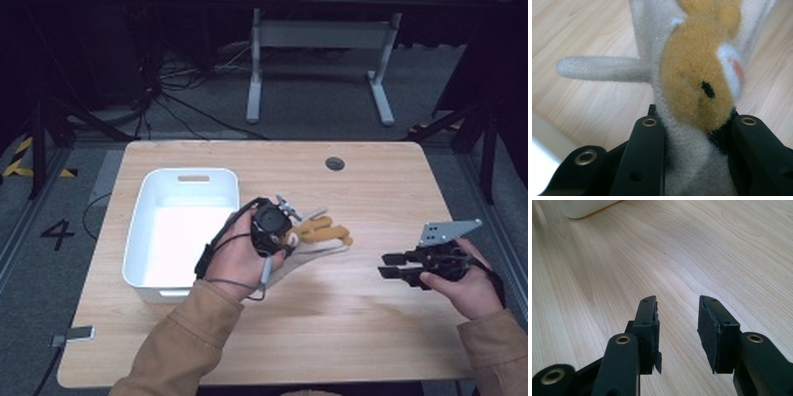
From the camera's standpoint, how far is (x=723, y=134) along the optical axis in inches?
3.24

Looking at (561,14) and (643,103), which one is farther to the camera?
(561,14)

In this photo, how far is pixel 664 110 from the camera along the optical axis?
80 millimetres

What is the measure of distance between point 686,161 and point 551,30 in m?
0.29

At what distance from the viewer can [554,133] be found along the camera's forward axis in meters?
0.23

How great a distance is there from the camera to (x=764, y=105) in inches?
8.74

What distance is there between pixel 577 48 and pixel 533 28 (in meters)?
0.08

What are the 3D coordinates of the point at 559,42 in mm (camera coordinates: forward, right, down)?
(266, -149, -81)

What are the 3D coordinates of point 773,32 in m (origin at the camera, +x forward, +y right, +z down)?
(0.247, 0.163, -0.097)

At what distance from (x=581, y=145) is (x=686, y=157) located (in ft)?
0.62

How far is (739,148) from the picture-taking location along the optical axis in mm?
67

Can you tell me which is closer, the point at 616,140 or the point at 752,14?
the point at 752,14

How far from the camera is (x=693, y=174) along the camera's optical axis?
79 millimetres

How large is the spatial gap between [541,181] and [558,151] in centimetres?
3.6

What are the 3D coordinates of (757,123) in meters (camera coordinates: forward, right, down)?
(0.074, 0.041, 0.011)

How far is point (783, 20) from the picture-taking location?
0.25 m

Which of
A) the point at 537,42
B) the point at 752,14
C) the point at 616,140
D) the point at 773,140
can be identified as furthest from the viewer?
the point at 537,42

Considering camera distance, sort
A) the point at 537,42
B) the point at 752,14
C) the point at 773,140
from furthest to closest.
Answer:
the point at 537,42
the point at 752,14
the point at 773,140

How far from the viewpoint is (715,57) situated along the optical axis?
0.07 meters

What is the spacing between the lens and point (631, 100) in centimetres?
23.5

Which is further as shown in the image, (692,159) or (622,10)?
(622,10)

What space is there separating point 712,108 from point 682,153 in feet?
0.08

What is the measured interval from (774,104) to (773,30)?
0.11 m
